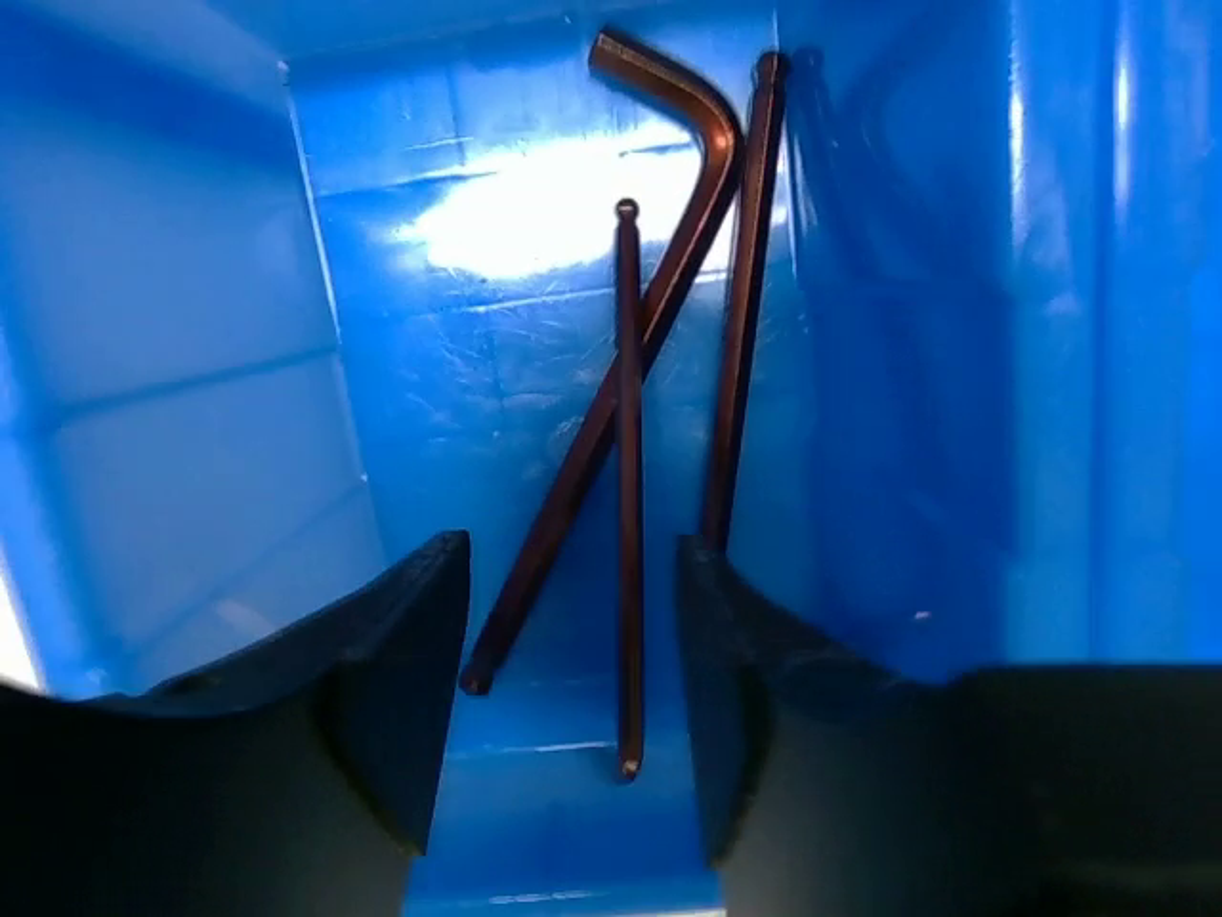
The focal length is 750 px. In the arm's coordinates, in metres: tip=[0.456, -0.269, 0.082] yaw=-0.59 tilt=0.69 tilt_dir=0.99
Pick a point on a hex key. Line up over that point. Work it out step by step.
Hex key: at (621, 58)
Where the gripper would land: (579, 487)
Offset right in the picture: about 0.010 m
Offset up in the picture: about 0.107 m
Picture right, in the arm's axes = (cos(yaw), sin(yaw)) = (cos(-0.59), sin(-0.59)) = (0.831, -0.556)
Picture up, in the arm's axes = (-sin(yaw), cos(yaw)) = (0.556, 0.831)
Move = offset right * picture right + offset up * picture up = 0.010 * (0.831, -0.556) + 0.107 * (0.556, 0.831) = (0.068, 0.083) m
New position = tip + move = (0.456, -0.269) + (0.068, 0.083) = (0.524, -0.186) m
Length of the move = sqrt(0.068^2 + 0.083^2) = 0.107 m
Lined up to begin with (within 0.02 m)? 0.107 >= 0.02, so no
